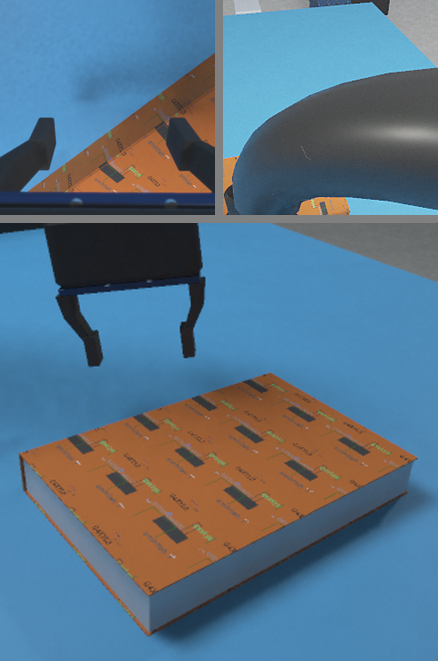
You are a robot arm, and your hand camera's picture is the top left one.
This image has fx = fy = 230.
<question>what is distance of the surface at (199, 53) to the camera
No need to be exact.</question>
<answer>20 centimeters</answer>
<question>Please compute the straight-line distance between the surface at (199, 53) and the surface at (157, 13). No need to be exact.</question>
<answer>5 centimeters</answer>
<question>What's the spatial distance between the surface at (126, 26) and the book at pixel (145, 131)? No need to be exact.</question>
<answer>8 centimeters</answer>
<question>which is nearer, the surface at (157, 13) or the surface at (124, 103)</question>
<answer>the surface at (157, 13)</answer>
<question>Find the distance between the surface at (117, 150) and the camera. No need to be exact.</question>
<answer>20 centimeters</answer>
<question>Which of the surface at (126, 26) or the surface at (87, 190) is the shorter distance from the camera?</question>
<answer>the surface at (126, 26)</answer>
<question>Give the depth of the book at pixel (145, 131) relative to the camera. No need to be exact.</question>
<answer>19 centimeters</answer>
<question>Find the depth of the surface at (34, 64). No need to be exact.</question>
<answer>17 centimeters</answer>
